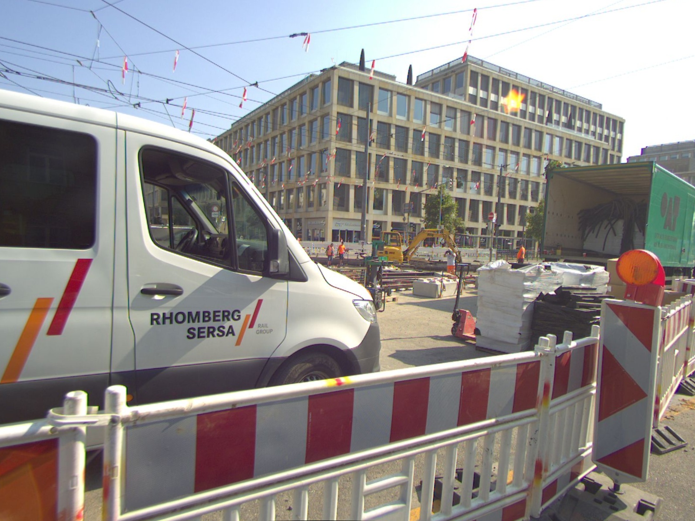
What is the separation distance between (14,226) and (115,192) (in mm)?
527

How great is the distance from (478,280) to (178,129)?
5.09m

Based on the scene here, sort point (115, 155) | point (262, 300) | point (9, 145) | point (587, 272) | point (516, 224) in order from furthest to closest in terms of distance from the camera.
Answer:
point (516, 224) → point (587, 272) → point (262, 300) → point (115, 155) → point (9, 145)

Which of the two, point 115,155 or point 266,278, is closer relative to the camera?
point 115,155

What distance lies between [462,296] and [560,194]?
15.3 feet

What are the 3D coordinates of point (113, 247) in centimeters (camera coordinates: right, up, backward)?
(-136, 7, -240)

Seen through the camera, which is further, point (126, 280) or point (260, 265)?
point (260, 265)

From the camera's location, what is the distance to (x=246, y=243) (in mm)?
2980

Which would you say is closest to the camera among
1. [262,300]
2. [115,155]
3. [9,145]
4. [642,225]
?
[9,145]

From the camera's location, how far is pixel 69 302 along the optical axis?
229cm

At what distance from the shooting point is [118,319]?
2.43 metres

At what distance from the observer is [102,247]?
7.82 ft

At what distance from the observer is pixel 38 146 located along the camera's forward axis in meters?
2.22

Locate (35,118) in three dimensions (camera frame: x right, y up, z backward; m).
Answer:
(-1.69, 0.74, -2.22)

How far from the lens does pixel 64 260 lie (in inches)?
89.7

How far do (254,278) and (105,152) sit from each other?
1.18m

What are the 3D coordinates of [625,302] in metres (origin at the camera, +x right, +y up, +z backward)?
(1.77, -0.26, -2.83)

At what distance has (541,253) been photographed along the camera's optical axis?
13009mm

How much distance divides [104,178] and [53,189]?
0.27m

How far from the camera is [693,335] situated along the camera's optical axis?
230 inches

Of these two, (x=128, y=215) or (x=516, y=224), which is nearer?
(x=128, y=215)

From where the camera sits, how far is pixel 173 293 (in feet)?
8.50

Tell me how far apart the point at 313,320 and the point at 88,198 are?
167cm
